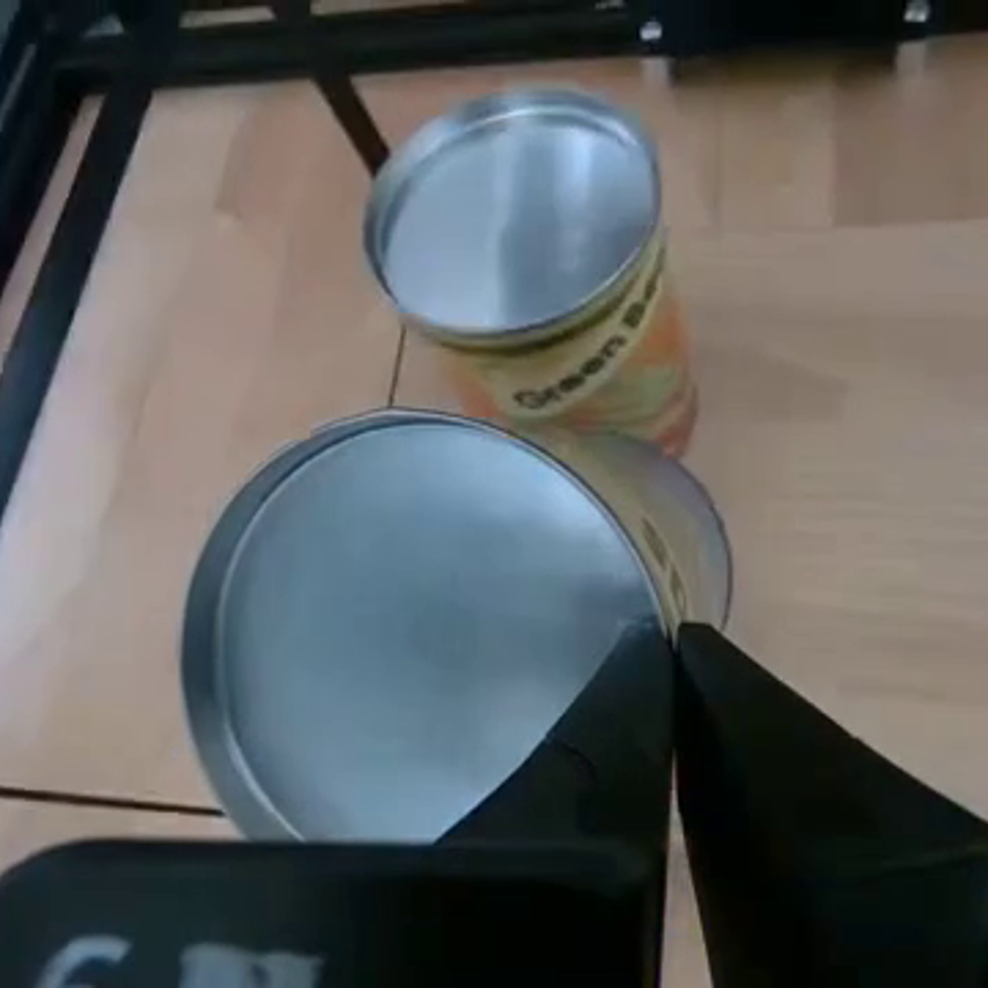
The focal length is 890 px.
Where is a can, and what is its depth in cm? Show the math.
Pixel: (514, 231)
Endpoints: (395, 307), (665, 260)
Apparent size = sqrt((665 - 395)^2 + (307 - 260)^2) = 274 px
Physical size: about 5.9 cm
Depth = focal length * physical size / apparent size = 890 * 5.9 / 274 = 19.2 cm
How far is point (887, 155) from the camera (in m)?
0.354
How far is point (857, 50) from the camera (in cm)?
37.5
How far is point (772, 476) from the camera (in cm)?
26.4
